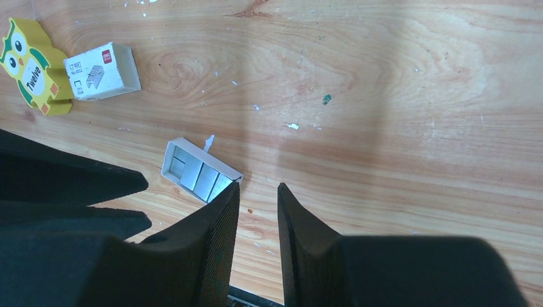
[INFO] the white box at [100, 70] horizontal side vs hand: Left.
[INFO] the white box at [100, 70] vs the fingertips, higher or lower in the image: Higher.
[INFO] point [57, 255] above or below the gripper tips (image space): Below.
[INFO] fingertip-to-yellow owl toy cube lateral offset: 0.186 meters left.
